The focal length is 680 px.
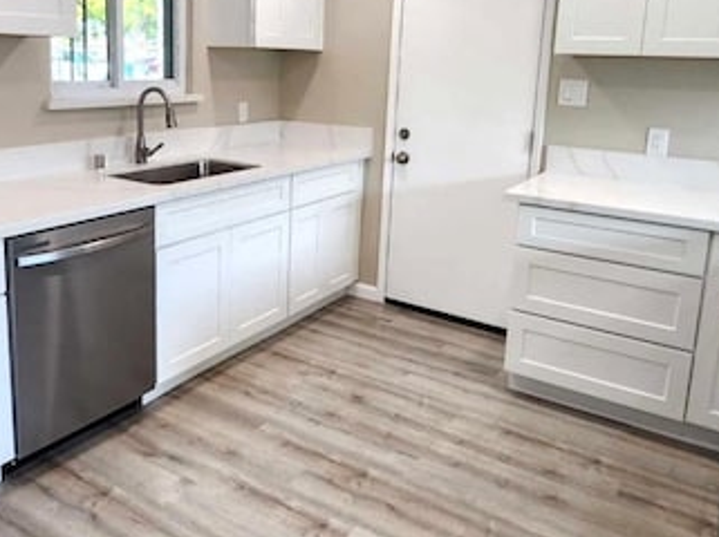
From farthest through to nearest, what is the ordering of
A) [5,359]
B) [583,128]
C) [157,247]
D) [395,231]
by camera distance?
[395,231]
[583,128]
[157,247]
[5,359]

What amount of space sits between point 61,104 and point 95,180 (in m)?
0.36

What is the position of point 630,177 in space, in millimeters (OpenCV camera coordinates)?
(1226, -437, 3264)

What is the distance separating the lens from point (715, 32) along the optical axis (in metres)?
2.72

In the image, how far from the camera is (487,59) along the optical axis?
11.5 feet

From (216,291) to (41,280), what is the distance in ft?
3.07

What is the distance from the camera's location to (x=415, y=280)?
4.00 meters

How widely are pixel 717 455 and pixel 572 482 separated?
26.4 inches

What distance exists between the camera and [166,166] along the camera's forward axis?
320cm

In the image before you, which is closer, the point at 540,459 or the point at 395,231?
the point at 540,459

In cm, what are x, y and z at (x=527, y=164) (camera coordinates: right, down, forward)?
(83, -55, 353)

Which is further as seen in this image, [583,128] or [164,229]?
[583,128]

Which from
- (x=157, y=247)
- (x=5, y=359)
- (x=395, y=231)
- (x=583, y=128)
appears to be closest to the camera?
(x=5, y=359)

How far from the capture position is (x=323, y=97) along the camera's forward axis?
3992 mm

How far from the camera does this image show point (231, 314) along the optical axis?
3.13m

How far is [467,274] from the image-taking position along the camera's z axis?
3.81 metres

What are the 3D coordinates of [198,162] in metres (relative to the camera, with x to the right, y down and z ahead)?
(-0.83, -0.55, 3.35)

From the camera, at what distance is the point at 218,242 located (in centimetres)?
293

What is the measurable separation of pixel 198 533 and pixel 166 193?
3.86 ft

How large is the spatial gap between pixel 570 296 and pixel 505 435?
62 centimetres

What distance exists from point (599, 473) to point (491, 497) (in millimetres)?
459

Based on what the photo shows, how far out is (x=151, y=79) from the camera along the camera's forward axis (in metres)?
3.27

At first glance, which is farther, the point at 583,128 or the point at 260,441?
the point at 583,128
